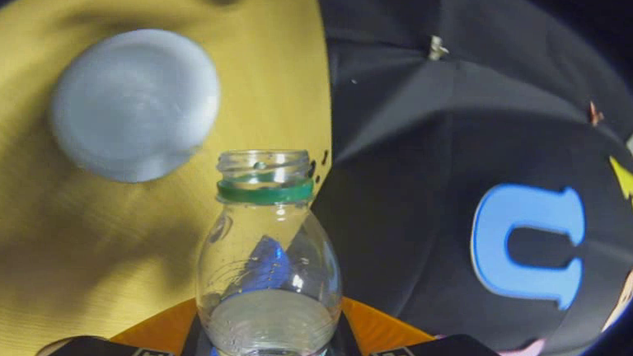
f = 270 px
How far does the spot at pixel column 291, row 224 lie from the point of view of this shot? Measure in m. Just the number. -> 0.091
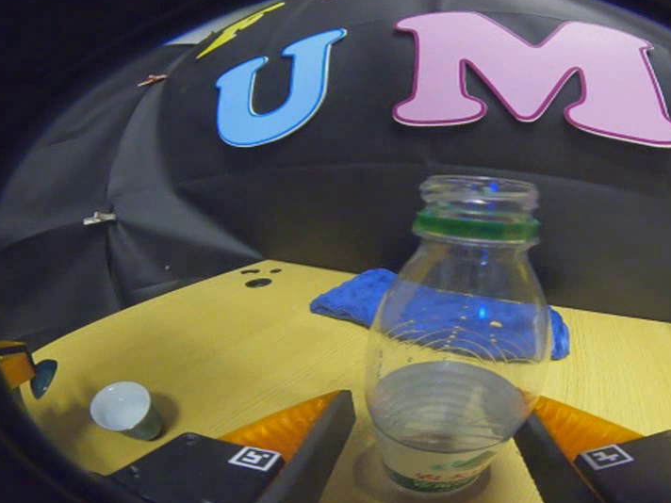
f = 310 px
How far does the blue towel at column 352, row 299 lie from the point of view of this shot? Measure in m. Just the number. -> 0.388
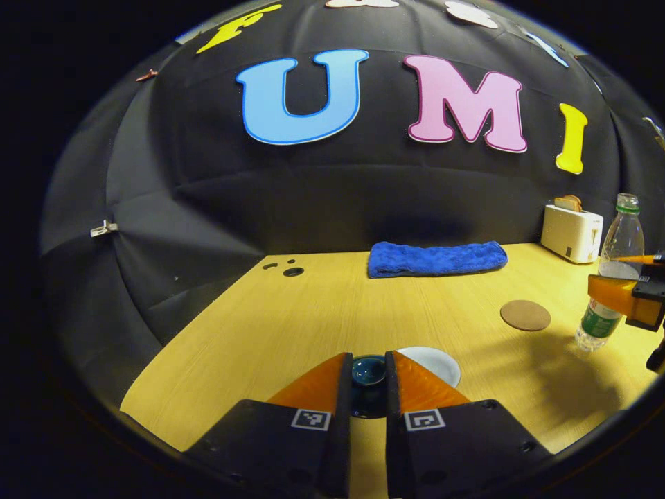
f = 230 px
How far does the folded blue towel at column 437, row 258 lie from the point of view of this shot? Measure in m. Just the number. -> 0.491
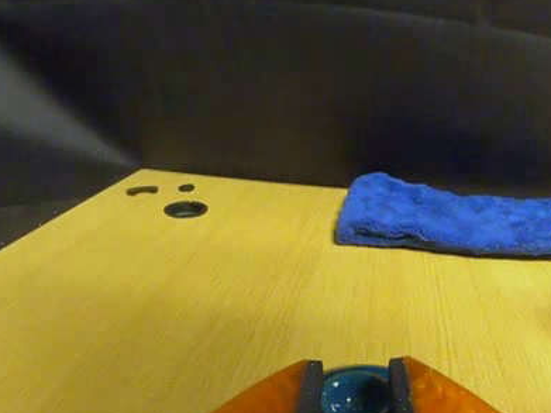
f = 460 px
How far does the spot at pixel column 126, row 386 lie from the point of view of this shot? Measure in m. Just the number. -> 0.264
